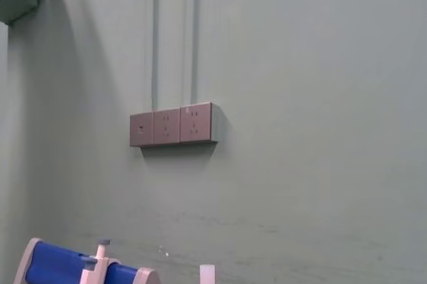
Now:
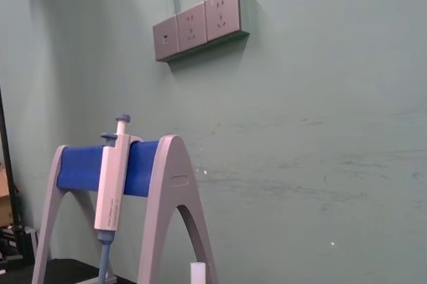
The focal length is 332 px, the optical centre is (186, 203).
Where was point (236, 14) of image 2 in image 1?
[207, 127]
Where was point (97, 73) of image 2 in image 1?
[69, 140]
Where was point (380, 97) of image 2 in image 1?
[323, 220]
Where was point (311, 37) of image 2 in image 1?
[270, 158]
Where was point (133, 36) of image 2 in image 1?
[110, 116]
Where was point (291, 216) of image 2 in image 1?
out of view
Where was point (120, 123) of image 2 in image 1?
[100, 247]
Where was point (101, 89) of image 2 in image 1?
[72, 155]
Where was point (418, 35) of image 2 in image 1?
[352, 178]
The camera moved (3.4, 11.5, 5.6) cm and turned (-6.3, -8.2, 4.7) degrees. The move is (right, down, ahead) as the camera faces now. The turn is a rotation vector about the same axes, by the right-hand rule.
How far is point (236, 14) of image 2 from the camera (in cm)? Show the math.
Same point in image 1: (207, 127)
Lens distortion: small
Corrected for the turn = (207, 127) rotated by (6.3, 8.2, -4.7) degrees = (249, 82)
Disparity in y = 82 − 14 = 68 px
Pixels from centre = 82 − 203 = -121 px
Depth = (focal length × move down − pixels from centre × move ahead) ÷ disparity = (332 × 11.5 − (-121) × 5.6) ÷ 68 = (3818 − (-677.6)) ÷ 68 = 4495.6 ÷ 68 = 66.1 cm
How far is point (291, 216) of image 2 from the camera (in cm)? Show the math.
Same point in image 1: out of view, so can't triangulate
Depth ≈ 68.8 cm
